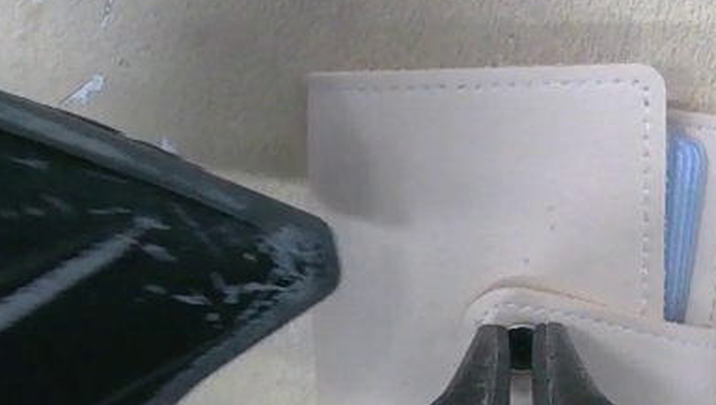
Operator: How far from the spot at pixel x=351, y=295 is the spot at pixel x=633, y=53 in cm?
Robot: 7.3 centimetres.
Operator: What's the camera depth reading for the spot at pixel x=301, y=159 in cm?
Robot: 17.4 centimetres.
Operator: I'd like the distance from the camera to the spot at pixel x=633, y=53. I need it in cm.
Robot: 14.6 centimetres.
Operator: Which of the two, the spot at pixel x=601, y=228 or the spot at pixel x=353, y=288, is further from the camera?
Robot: The spot at pixel x=353, y=288.
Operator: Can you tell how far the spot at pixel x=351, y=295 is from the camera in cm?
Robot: 16.7 centimetres.
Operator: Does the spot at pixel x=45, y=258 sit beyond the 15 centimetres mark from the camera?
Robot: Nope.
